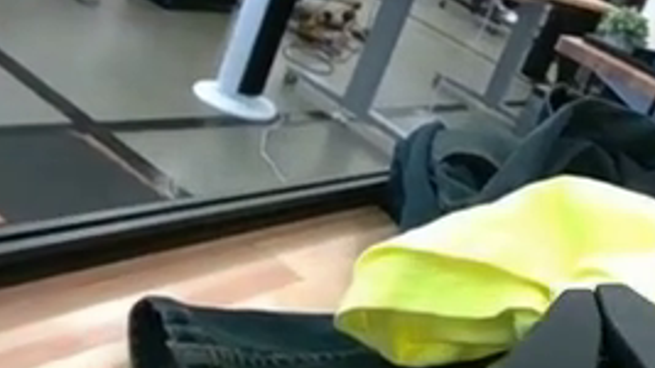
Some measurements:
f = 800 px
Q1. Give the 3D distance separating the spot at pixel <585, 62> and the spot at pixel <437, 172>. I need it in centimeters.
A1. 198.9 centimetres

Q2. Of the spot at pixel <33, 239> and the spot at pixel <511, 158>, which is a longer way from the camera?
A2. the spot at pixel <511, 158>

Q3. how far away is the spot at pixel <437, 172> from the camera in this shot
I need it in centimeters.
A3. 55.5 centimetres

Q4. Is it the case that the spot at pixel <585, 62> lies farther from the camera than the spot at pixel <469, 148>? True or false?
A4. true

